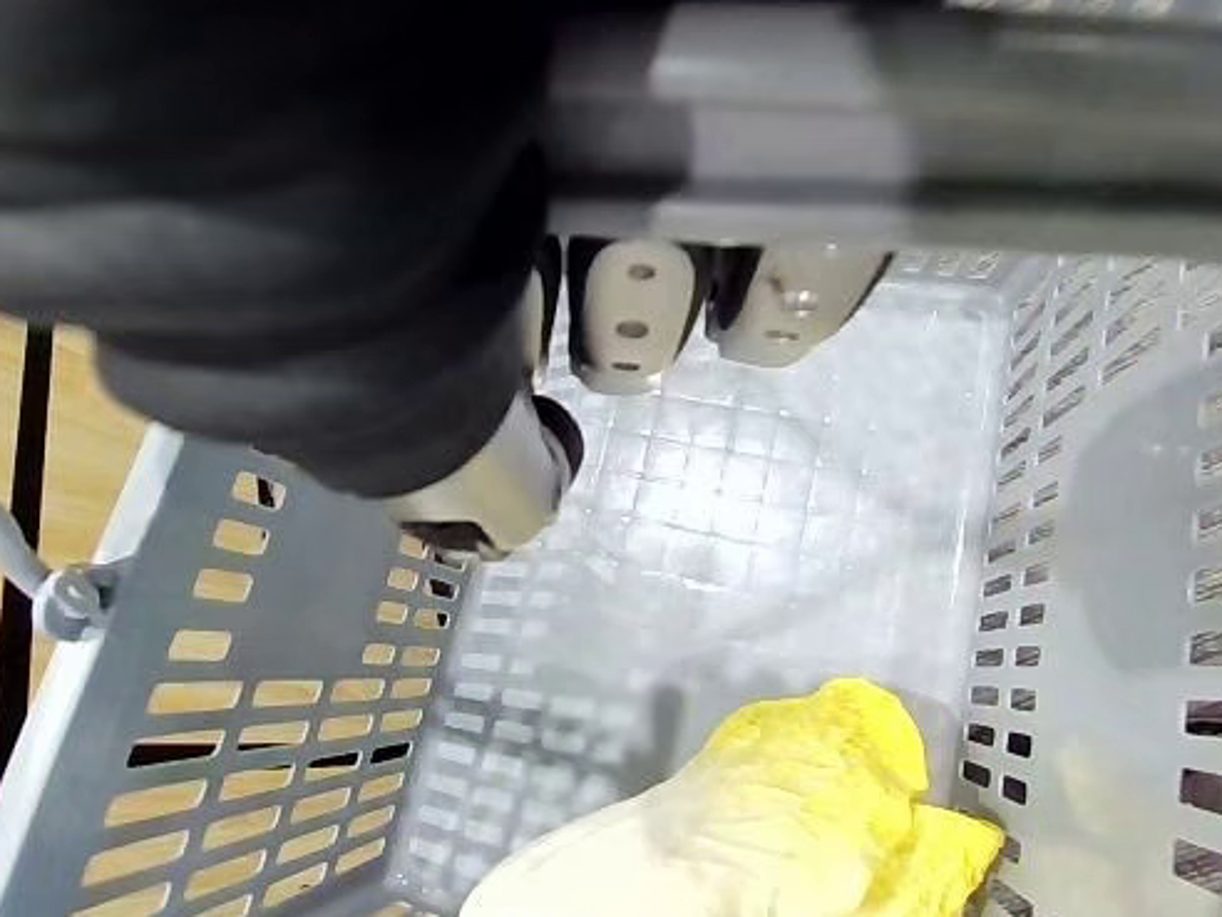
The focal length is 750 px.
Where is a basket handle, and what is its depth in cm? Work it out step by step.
Pixel: (1019, 130)
Endpoints: (926, 246), (943, 8)
Span in the image = sqrt((943 - 926)**2 + (246 - 8)**2) = 239 px
True span ~ 1.6 cm
Distance from the camera = focal length * true span / span in the image = 750 * 1.6 / 239 = 5.0 cm
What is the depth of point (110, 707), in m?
0.180
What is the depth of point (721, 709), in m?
0.300
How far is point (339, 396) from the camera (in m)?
0.061
